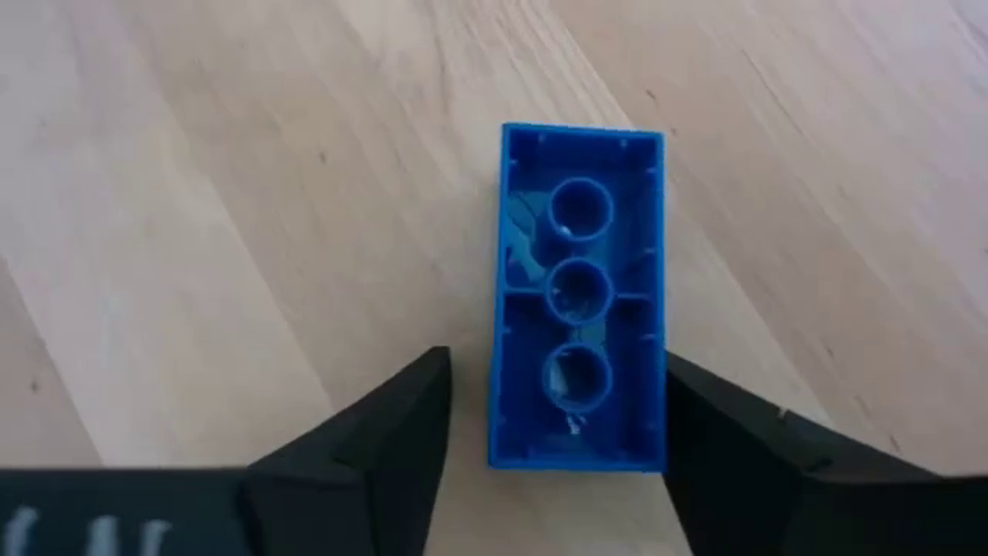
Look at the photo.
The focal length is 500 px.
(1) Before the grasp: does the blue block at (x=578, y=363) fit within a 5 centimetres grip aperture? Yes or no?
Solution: Yes
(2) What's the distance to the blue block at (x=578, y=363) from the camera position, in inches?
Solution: It's about 3.5 inches away.
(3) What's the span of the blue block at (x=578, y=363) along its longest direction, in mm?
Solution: I make the blue block at (x=578, y=363) about 59 millimetres.
